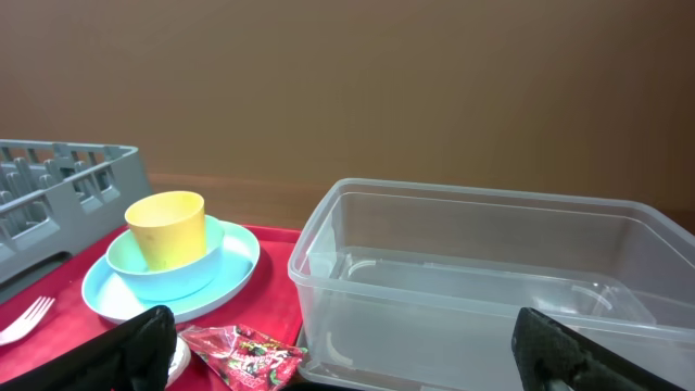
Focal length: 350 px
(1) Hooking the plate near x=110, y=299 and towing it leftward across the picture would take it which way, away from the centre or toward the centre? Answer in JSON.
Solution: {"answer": "away from the centre"}
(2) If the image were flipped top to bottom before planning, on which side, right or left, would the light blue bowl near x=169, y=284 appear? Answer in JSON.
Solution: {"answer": "left"}
